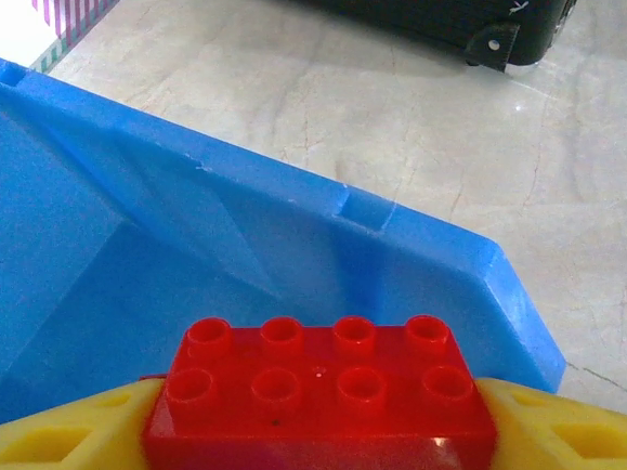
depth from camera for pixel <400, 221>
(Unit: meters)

0.100 meters

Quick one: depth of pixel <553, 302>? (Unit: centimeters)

19.5 centimeters

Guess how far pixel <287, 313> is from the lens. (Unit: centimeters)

20.8 centimeters

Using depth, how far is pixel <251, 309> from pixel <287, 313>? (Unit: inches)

0.7 inches

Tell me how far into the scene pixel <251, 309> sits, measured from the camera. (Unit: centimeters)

21.2 centimeters

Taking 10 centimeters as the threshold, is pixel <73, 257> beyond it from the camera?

yes

